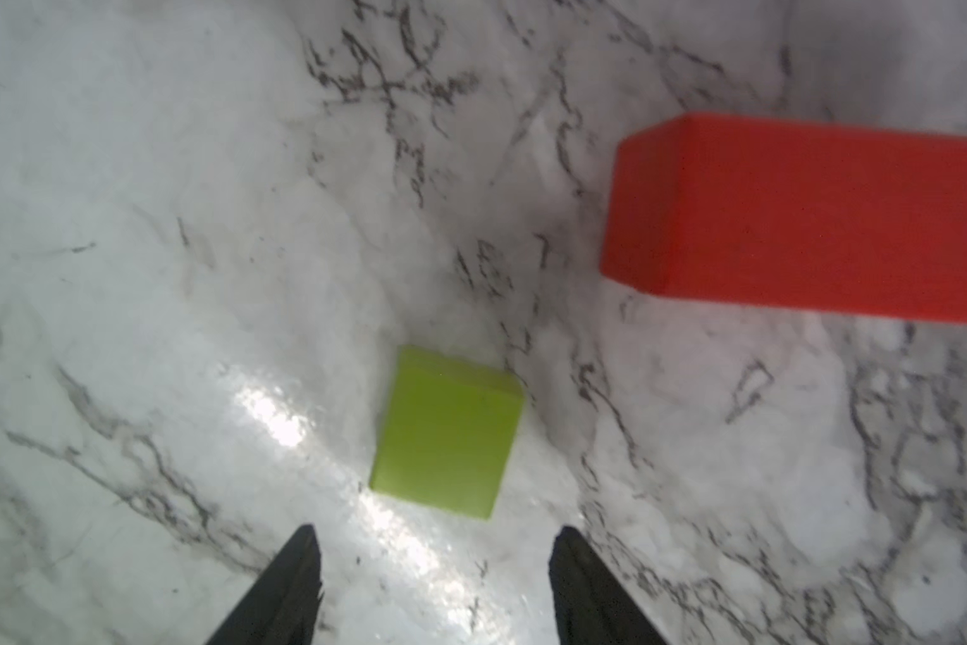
> Sweeping the red block seen at (x=772, y=212) farther from the yellow-green block seen at (x=456, y=402): fingers go on which side of the red block seen at (x=772, y=212), right or left, in the camera view?
Left
> If you packed items into a bag while scanning the picture left to right, would the yellow-green block seen at (x=456, y=402) go in after the red block seen at (x=772, y=212)?
No
> If the picture were mirrored top-to-bottom, would the red block seen at (x=772, y=212) then sit nearer the bottom edge than the yellow-green block seen at (x=456, y=402)?
Yes
